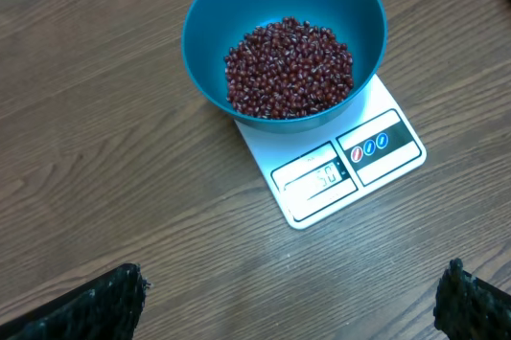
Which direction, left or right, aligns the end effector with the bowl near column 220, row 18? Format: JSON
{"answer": "left"}
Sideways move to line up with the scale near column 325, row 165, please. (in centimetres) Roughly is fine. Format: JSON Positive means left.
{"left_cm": -3}
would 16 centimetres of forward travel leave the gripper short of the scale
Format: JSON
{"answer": true}
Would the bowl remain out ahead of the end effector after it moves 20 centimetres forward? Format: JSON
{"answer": true}
